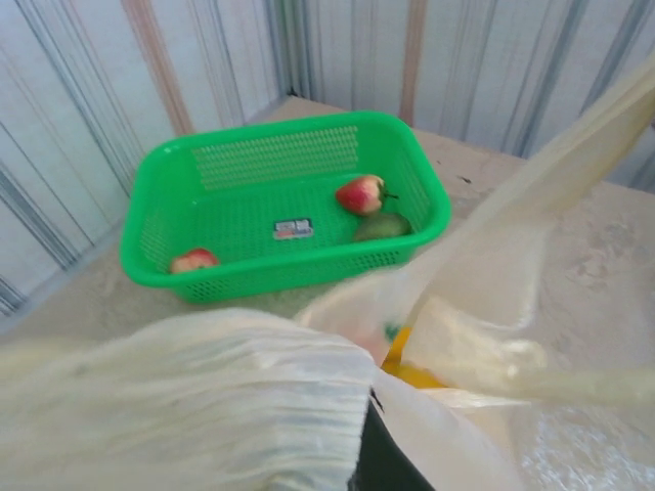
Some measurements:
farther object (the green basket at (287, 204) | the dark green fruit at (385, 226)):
green basket
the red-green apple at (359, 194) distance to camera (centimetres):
54
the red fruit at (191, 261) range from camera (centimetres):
47
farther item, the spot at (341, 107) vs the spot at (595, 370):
spot at (341, 107)
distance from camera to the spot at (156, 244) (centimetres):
49
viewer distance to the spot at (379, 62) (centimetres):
74
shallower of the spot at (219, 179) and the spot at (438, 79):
spot at (219, 179)
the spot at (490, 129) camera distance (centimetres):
71
